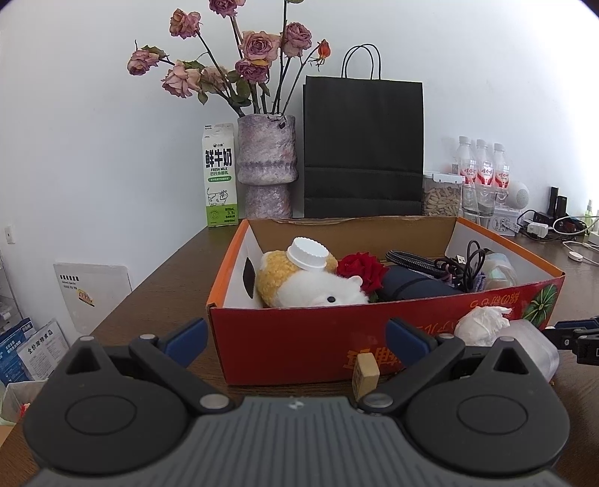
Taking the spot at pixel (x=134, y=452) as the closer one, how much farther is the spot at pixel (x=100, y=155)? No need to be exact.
My estimate is 63 cm.
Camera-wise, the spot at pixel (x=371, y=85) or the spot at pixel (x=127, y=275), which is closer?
Closer: the spot at pixel (x=371, y=85)
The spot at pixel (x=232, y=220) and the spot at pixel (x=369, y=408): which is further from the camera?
Probably the spot at pixel (x=232, y=220).
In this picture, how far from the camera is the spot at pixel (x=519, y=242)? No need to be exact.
It's roughly 49 cm from the lens.
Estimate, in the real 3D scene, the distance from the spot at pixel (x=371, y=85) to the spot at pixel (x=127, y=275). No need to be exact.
It's about 88 cm.
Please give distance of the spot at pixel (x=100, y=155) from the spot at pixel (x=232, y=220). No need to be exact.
About 51 cm, straight-line.
